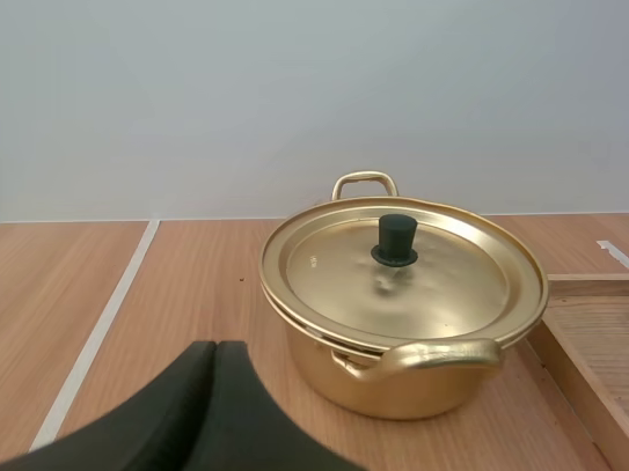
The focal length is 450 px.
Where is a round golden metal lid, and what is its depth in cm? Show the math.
Pixel: (475, 284)
Opposite edges: (283, 224), (526, 330)
Span in pixels = sqrt((526 - 283)^2 + (330 - 224)^2) = 265 px
Physical span: about 16.1 cm
Distance from the camera = focal length * physical span / span in pixels = 450 * 16.1 / 265 = 27.3 cm
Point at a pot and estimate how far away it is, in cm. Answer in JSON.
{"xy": [403, 295], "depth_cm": 24.7}
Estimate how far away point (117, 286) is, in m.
0.394
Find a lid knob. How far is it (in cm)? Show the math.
Pixel: (395, 254)
Opposite edges: (395, 214), (395, 266)
Span in pixels = 266 - 214 = 52 px
Physical span: about 3.1 cm
Distance from the camera = focal length * physical span / span in pixels = 450 * 3.1 / 52 = 26.8 cm
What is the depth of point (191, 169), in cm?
47.0
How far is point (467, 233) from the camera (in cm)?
31.1
